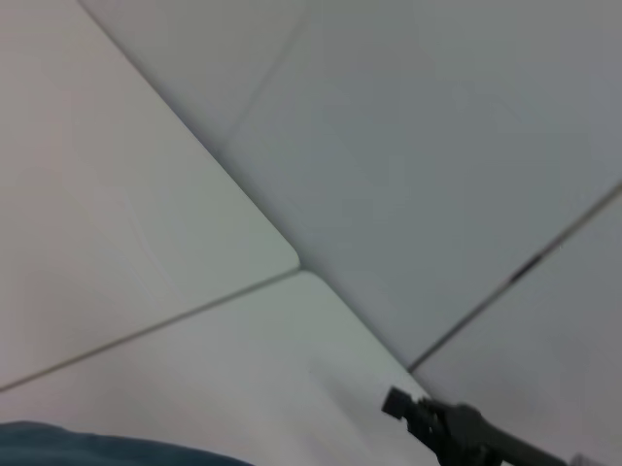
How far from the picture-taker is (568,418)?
601mm

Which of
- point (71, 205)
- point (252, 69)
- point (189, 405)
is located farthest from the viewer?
point (252, 69)

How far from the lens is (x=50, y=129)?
0.652 m

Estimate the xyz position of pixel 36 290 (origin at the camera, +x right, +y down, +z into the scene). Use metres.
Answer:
(-0.221, 0.045, 0.493)

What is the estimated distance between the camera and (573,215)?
552 mm

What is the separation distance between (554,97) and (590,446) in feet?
1.131

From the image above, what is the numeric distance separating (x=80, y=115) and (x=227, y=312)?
1.003ft

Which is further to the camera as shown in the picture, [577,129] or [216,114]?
[216,114]

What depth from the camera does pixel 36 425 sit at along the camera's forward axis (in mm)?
412

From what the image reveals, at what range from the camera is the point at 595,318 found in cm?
56.2

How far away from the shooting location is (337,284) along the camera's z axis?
2.377ft

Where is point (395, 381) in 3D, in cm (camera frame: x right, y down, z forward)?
(10.0, 16.0, 65.6)

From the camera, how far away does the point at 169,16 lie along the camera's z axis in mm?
793

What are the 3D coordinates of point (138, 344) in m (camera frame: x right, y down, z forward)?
(-0.142, 0.092, 0.510)

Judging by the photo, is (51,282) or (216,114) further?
(216,114)

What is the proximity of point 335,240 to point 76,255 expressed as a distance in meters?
0.301

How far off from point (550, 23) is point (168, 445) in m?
0.477

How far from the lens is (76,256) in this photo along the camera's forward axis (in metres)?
0.543

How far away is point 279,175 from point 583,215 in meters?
0.354

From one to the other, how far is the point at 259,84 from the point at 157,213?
0.692 ft

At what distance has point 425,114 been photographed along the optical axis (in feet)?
2.018

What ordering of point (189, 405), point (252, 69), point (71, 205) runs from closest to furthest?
point (189, 405)
point (71, 205)
point (252, 69)
